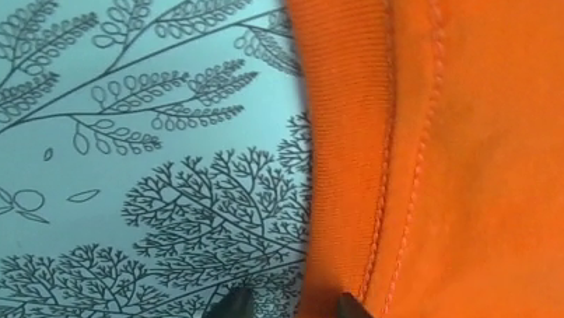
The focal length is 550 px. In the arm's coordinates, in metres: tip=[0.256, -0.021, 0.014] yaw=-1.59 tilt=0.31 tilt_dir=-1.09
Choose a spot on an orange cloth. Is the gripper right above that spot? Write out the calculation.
Orange cloth: pixel (528, 65)
Going straight down, the gripper lands at: (285, 288)
Error right in the picture ≈ 0.054 m
Error up in the picture ≈ 0.061 m
Picture right, in the arm's axes = (cos(yaw), sin(yaw)) = (cos(-1.59), sin(-1.59)) = (-0.019, -1.000)
Picture up, in the arm's axes = (-sin(yaw), cos(yaw)) = (1.000, -0.019)
Move = error right × picture right + error up × picture up = 0.054 × (-0.019, -1.000) + 0.061 × (1.000, -0.019) = (0.060, -0.055) m
New position = tip + move = (0.256, -0.021) + (0.060, -0.055) = (0.316, -0.076) m
Distance to move = √(0.060² + (-0.055)²) = 0.081 m
Lined up (within 0.02 m)? 0.081 ≥ 0.02, so no
